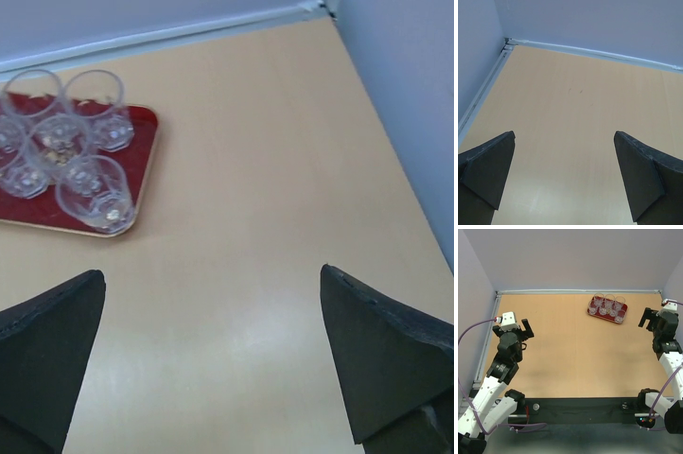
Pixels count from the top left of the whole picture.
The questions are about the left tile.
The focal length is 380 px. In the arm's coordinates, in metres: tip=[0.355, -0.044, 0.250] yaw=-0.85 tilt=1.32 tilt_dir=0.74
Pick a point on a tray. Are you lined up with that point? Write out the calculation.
Tray: at (146, 133)
Where the gripper would land if lowered straight down: (231, 353)
Gap right in the picture ≈ -0.097 m
Gap up in the picture ≈ 0.247 m
Picture right, in the arm's axes = (cos(yaw), sin(yaw)) = (cos(-0.85), sin(-0.85)) = (0.660, -0.751)
Picture up, in the arm's axes = (-sin(yaw), cos(yaw)) = (0.751, 0.660)
Move = gap right × picture right + gap up × picture up = -0.097 × (0.660, -0.751) + 0.247 × (0.751, 0.660) = (0.121, 0.236) m
Target = tip + move = (0.355, -0.044) + (0.121, 0.236) = (0.476, 0.192) m
Distance to move = √(0.121² + 0.236²) = 0.265 m
Lined up (within 0.02 m)? 0.265 ≥ 0.02, so no
